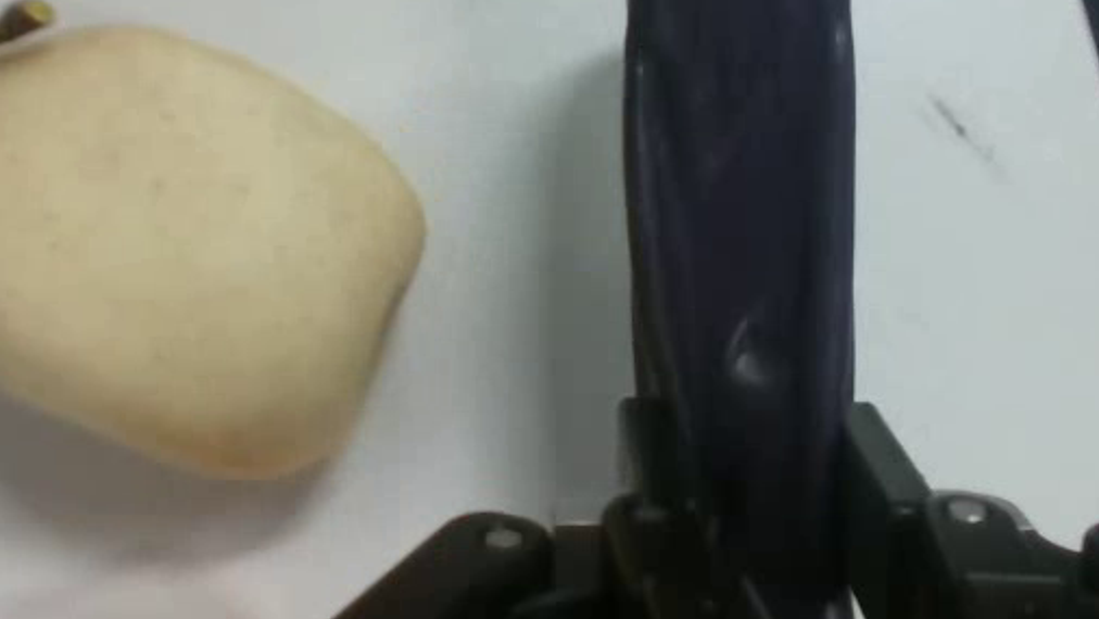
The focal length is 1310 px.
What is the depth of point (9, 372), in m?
0.195
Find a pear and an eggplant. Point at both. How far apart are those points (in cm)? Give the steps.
Pear: pixel (148, 281), depth: about 19.2 cm
Eggplant: pixel (739, 237), depth: about 17.4 cm
Gap in the image plane: about 8.4 cm
Depth gap = 19.2 - 17.4 = 1.8 cm
Distance = sqrt(gap in the image plane^2 + depth gap^2) = sqrt(8.4^2 + 1.8^2) = 8.6 cm
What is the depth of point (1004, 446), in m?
0.255
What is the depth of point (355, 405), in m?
0.216
